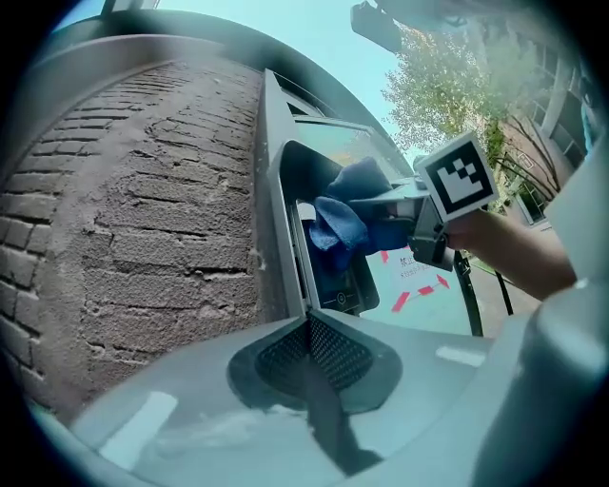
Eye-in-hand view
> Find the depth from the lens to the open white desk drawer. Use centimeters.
This photo doesn't show any open white desk drawer.
